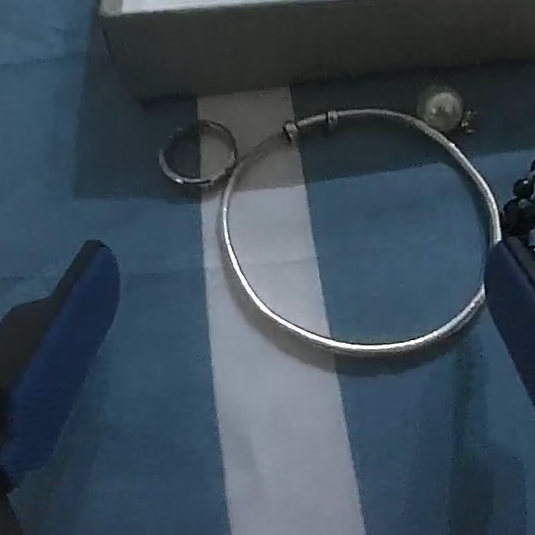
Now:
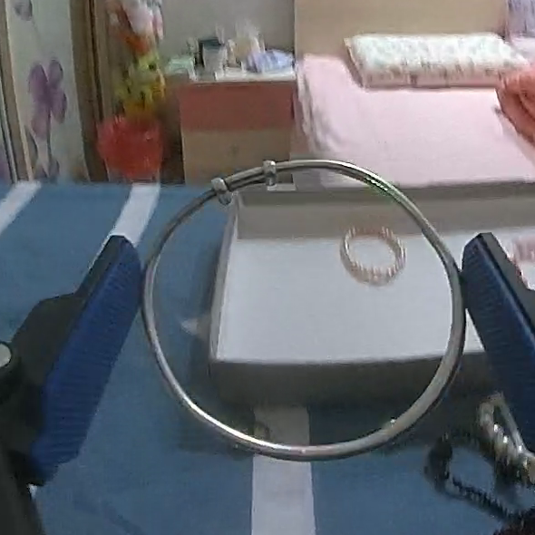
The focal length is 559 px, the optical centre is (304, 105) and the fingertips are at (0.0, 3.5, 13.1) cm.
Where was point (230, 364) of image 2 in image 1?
[150, 18]
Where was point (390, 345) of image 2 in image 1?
out of view
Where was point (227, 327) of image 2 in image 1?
out of view
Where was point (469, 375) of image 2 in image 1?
out of view
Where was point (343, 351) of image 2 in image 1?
out of view
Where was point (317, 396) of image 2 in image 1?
[301, 65]
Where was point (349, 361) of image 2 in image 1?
out of view
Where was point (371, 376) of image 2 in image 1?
[383, 25]
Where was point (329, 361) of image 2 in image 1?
out of view
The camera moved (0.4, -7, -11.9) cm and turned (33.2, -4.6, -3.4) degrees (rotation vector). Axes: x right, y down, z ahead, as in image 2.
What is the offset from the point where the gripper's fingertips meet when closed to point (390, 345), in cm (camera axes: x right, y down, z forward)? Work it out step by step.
Same point in image 1: out of view, so can't triangulate
Depth by eye: about 30.9 cm
Right of the camera: about 5.1 cm
Down from the camera: about 14.3 cm
Offset = (right, down, depth) - fingertips = (5.1, 14.3, 30.9) - (0.0, 3.5, 13.1) = (5.1, 10.8, 17.8) cm
Between the fingers? no
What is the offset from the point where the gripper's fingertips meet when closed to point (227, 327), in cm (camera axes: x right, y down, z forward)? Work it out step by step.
Same point in image 1: out of view, so can't triangulate
Depth by eye: about 32.3 cm
Right of the camera: about -4.8 cm
Down from the camera: about 13.7 cm
Offset = (right, down, depth) - fingertips = (-4.8, 13.7, 32.3) - (0.0, 3.5, 13.1) = (-4.8, 10.2, 19.2) cm
Between the fingers? no
